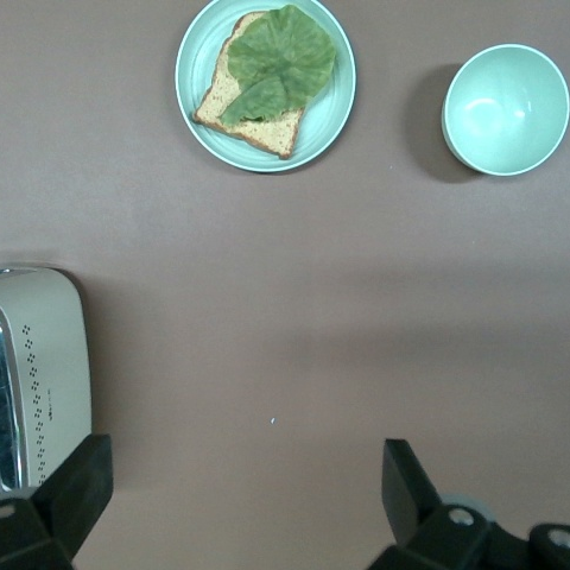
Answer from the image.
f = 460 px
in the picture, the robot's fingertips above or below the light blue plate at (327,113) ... below
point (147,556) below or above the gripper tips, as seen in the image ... below
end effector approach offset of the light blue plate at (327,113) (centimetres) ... 37
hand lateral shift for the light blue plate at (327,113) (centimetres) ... right: 7
